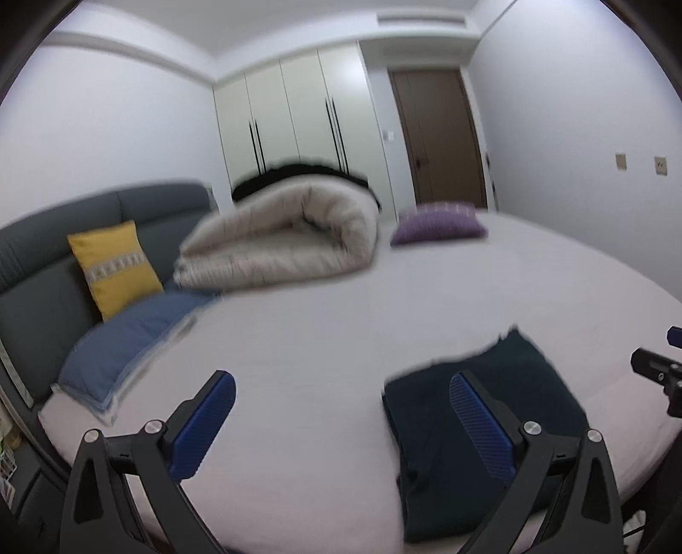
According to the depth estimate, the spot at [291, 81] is 6.3 ft from the camera.
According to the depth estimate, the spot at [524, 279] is 1.9 ft from the camera.
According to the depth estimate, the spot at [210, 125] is 6.7 ft from the camera.
